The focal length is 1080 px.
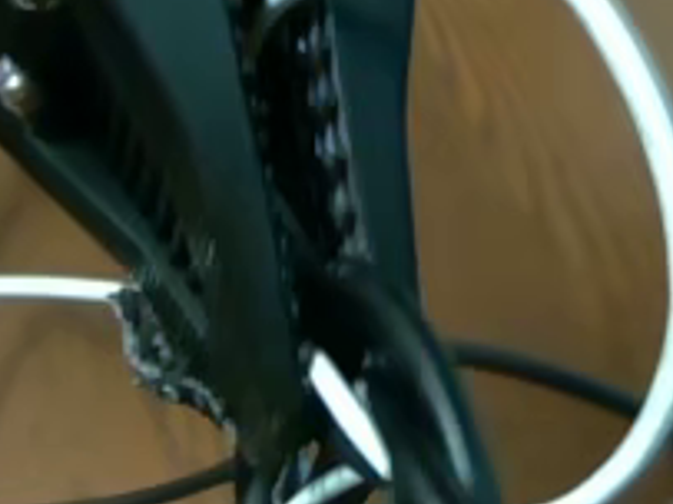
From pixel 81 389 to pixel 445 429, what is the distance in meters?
0.364

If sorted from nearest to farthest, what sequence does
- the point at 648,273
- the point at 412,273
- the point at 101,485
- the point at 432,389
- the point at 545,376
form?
the point at 432,389, the point at 412,273, the point at 101,485, the point at 545,376, the point at 648,273

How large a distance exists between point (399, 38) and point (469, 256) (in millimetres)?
369

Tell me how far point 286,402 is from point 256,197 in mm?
22

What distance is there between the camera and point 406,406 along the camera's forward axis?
0.103 m

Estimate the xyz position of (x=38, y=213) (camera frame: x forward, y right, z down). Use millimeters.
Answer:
(520, -133, -18)

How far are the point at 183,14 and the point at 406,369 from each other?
0.151ft

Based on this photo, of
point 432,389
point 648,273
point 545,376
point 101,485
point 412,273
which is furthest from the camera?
point 648,273

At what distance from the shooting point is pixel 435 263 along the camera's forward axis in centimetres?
49.0

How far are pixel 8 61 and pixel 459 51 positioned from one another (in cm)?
48.5

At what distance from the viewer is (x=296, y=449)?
0.118m

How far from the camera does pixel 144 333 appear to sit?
148 mm

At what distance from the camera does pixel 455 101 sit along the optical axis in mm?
579

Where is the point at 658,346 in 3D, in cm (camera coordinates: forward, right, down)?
(45.2, 13.9, 4.1)

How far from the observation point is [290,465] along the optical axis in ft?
0.394

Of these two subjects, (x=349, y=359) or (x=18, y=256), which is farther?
(x=18, y=256)

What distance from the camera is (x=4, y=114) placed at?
0.516 feet

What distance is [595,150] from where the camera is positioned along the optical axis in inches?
21.54

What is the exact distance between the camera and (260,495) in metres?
0.114

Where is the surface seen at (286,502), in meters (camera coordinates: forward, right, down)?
(0.118, -0.005, 0.027)

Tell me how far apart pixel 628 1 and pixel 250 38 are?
22.42 inches

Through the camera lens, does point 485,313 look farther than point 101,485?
Yes
